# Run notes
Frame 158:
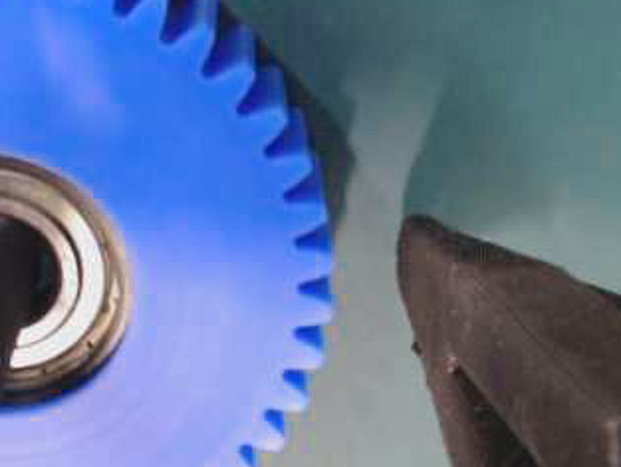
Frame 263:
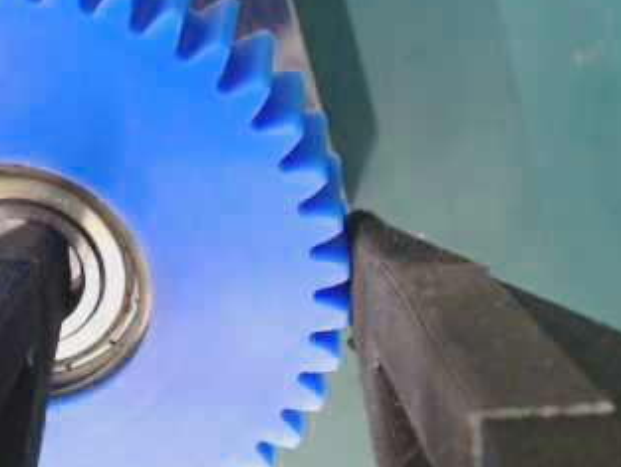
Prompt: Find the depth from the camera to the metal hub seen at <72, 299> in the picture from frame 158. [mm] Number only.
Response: 161

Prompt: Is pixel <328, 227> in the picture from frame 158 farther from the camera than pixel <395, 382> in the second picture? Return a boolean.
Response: true

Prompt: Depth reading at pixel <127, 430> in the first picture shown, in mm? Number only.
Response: 163

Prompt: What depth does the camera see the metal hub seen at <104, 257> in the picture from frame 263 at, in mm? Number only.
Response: 156

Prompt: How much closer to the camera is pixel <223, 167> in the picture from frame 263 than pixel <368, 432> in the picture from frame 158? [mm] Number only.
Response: 39

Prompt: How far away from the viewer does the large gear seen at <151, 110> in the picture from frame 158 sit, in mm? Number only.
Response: 148

